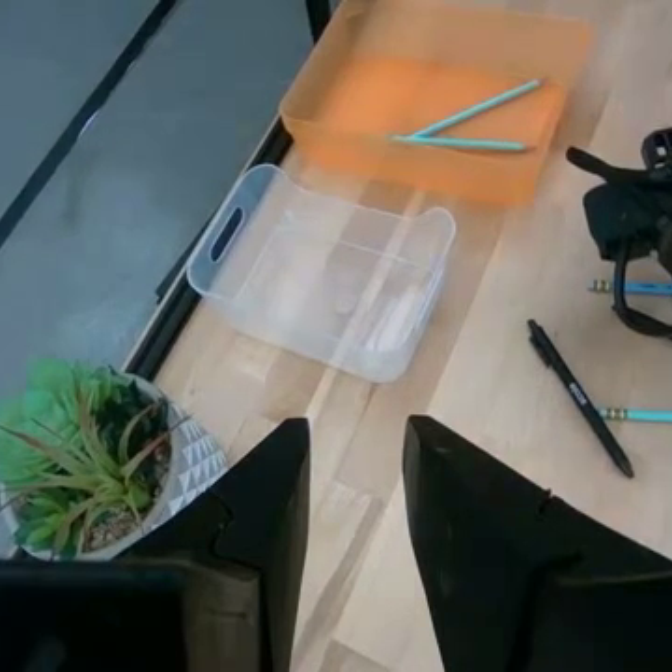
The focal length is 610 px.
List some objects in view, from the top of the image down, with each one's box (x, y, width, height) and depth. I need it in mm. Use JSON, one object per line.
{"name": "orange plastic container", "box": [280, 0, 312, 205], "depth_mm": 679}
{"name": "clear plastic container", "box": [187, 166, 268, 217], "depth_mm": 567}
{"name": "black pen", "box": [528, 319, 107, 159], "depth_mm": 498}

